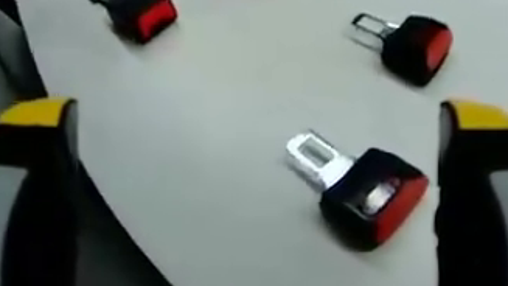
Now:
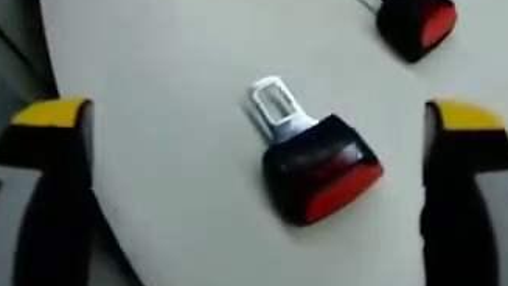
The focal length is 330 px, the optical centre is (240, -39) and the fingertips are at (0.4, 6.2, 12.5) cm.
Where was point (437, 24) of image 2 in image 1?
[436, 47]
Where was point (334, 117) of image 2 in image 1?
[373, 149]
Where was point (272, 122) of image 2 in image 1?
[317, 169]
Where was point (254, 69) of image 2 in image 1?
[282, 129]
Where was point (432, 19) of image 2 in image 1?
[431, 44]
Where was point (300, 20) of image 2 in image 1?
[313, 74]
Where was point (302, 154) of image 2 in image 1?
[355, 189]
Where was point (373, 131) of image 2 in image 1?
[406, 153]
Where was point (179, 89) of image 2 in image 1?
[218, 161]
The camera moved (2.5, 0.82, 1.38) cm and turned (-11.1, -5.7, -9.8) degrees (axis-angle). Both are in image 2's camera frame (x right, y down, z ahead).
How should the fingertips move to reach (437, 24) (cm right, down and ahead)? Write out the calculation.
In image 1: (436, 47)
Lens distortion: too large to triangulate
Depth by eye ≈ 18.7 cm
Right of the camera ≈ 13.0 cm
Down from the camera ≈ 4.1 cm
From the fingertips = (right, down, depth) - fingertips = (13.0, 4.1, 18.7) - (0.4, 6.2, 12.5) = (12.6, -2.1, 6.2) cm
Between the fingers? no
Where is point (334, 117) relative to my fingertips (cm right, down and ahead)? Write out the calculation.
In image 1: (373, 149)
Lens distortion: too large to triangulate
Depth by eye ≈ 15.0 cm
Right of the camera ≈ 4.8 cm
Down from the camera ≈ 7.9 cm
From the fingertips = (right, down, depth) - fingertips = (4.8, 7.9, 15.0) - (0.4, 6.2, 12.5) = (4.4, 1.7, 2.5) cm
Between the fingers? no
